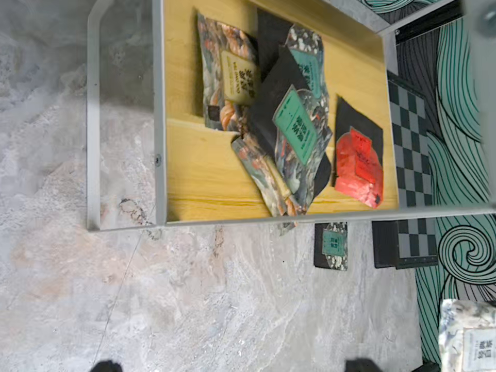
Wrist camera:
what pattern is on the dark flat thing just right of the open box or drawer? a checkerboard pattern
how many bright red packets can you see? just one
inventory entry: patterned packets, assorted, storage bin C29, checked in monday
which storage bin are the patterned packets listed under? bin C29
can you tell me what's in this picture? a pale-framed box or drawer with a wood-look bottom holds several patterned packets and a red one, with a marbled grey surface around it and a teal and black swirly pattern on the right.
